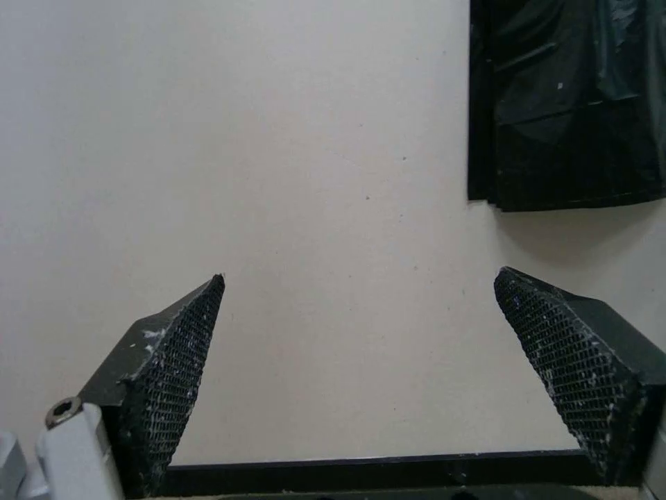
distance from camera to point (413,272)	56.9 cm
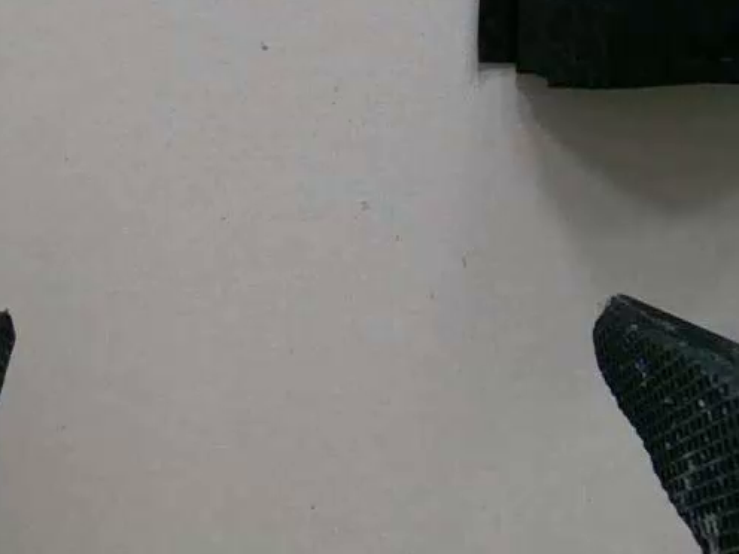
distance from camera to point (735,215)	59.6 cm
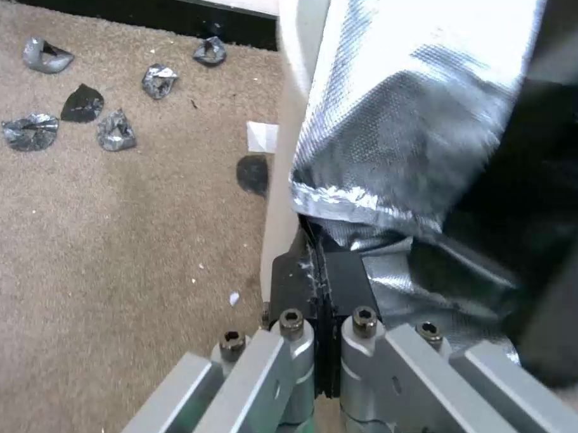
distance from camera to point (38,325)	32.7 cm
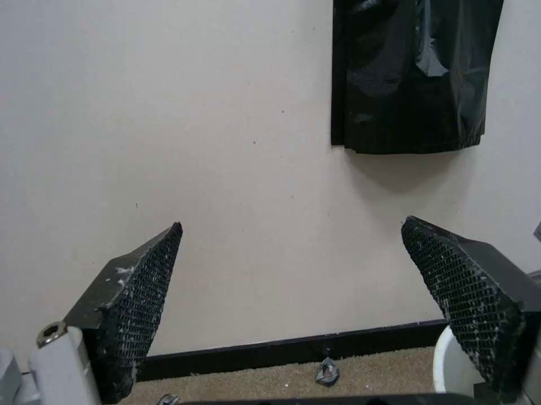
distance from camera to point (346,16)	49.2 cm
